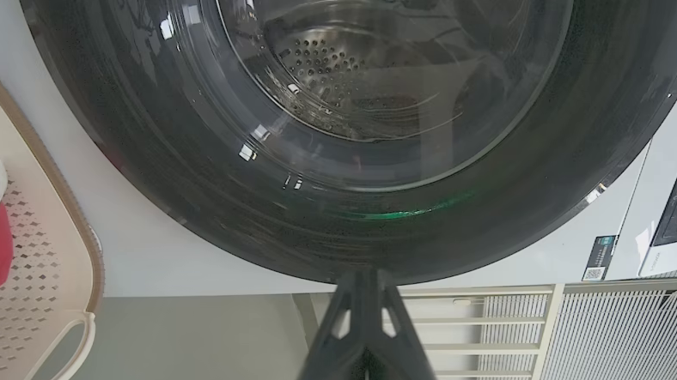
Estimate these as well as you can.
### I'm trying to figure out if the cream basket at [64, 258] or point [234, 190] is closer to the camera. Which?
point [234, 190]

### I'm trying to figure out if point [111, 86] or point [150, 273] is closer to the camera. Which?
point [111, 86]

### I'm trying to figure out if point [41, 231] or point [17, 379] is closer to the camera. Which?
point [17, 379]

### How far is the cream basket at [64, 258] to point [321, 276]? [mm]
275

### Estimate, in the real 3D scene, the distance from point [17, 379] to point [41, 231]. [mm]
145

